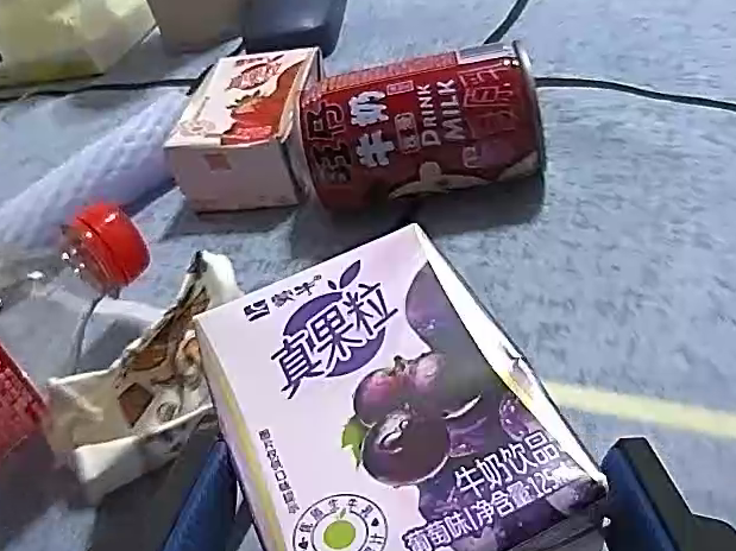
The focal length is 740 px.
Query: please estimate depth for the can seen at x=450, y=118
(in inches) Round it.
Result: About 10 inches.
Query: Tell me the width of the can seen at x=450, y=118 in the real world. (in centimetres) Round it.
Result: About 5 centimetres.
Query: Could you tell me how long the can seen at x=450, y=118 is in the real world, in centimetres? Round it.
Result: Best guess, 8 centimetres.
